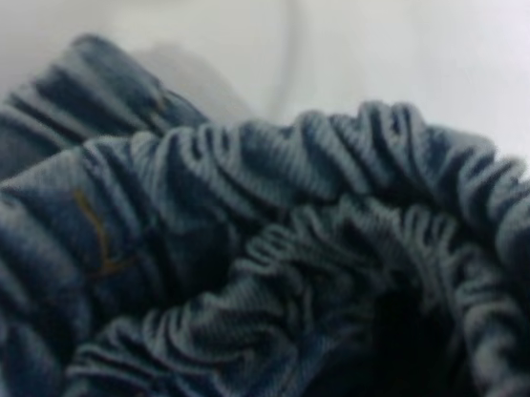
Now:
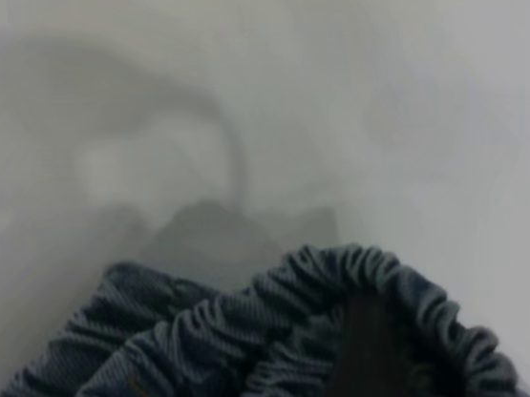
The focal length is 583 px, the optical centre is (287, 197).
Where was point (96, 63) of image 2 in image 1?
out of view
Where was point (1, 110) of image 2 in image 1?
out of view
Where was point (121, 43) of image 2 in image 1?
out of view
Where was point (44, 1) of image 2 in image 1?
out of view
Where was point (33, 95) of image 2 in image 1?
out of view
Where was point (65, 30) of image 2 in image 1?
out of view
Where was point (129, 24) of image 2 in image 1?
out of view
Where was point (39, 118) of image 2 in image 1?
out of view
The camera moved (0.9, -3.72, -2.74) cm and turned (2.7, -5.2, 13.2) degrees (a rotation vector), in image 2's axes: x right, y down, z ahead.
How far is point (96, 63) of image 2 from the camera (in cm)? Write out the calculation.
In image 1: out of view, so can't triangulate
Estimated depth ≈ 14.0 cm
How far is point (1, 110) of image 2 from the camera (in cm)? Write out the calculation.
In image 1: out of view, so can't triangulate
Estimated depth ≈ 12.9 cm
